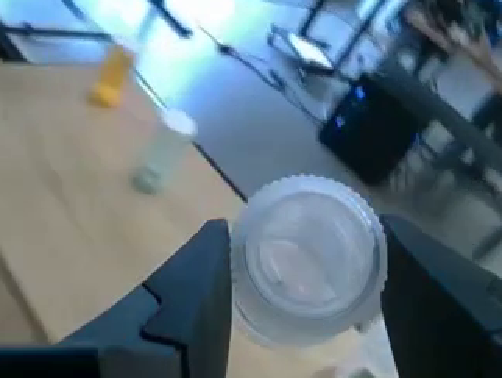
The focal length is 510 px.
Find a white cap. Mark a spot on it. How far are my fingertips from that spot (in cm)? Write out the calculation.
Where the fingertips would meet: at (307, 239), depth ≈ 10.9 cm
White cap: at (306, 258), depth ≈ 9.8 cm
Forward = object depth - fingertip depth = 9.8 - 10.9 = -1.1 cm
Right of the fingertips ≈ -0.1 cm
Down from the fingertips ≈ 0.2 cm
Straight-line distance = sqrt(forward^2 + right^2 + down^2) = sqrt((-1.1)^2 + (-0.1)^2 + 0.2^2) = 1.1 cm
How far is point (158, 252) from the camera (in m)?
0.33
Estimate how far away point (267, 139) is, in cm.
271.8
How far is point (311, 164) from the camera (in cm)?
275.5
